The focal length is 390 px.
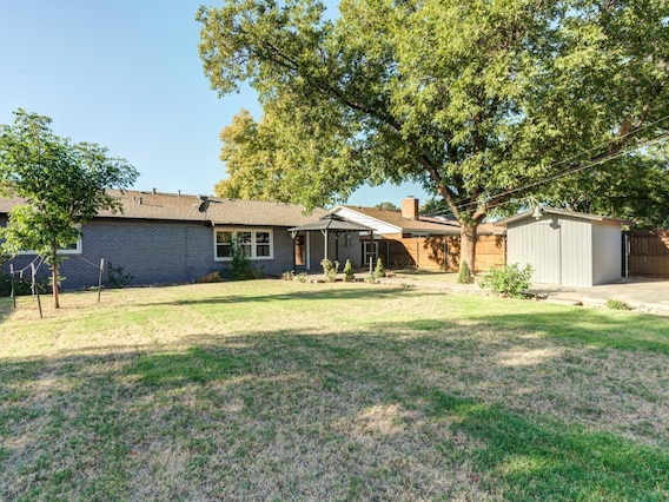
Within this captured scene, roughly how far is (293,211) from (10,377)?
17.6 metres

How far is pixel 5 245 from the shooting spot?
8497 millimetres

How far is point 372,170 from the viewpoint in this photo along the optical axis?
1630 centimetres

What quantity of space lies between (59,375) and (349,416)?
354 centimetres

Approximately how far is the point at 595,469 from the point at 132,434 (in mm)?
3432

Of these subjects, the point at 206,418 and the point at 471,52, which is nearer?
the point at 206,418

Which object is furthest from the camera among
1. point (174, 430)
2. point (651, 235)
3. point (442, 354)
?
point (651, 235)

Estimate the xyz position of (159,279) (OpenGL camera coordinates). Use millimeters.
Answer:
(-7175, -1187, -16068)

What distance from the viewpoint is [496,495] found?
7.65ft

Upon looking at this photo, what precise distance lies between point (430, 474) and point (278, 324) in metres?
5.10

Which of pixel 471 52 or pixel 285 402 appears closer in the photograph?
pixel 285 402

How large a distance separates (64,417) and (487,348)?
502 cm

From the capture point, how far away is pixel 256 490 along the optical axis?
2448mm

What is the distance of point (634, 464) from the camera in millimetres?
2624

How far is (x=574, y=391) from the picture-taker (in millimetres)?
3915

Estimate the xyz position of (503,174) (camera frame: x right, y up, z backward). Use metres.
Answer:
(5.71, 2.57, -13.12)

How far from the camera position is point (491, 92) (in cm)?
1190

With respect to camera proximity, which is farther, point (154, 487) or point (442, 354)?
point (442, 354)

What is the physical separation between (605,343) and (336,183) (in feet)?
40.5

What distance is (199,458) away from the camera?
2804 mm

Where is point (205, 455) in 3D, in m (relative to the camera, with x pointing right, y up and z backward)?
(-0.94, -1.49, -2.85)

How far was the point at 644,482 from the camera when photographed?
2.44 m

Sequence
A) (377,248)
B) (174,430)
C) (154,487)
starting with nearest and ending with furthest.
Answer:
(154,487) → (174,430) → (377,248)
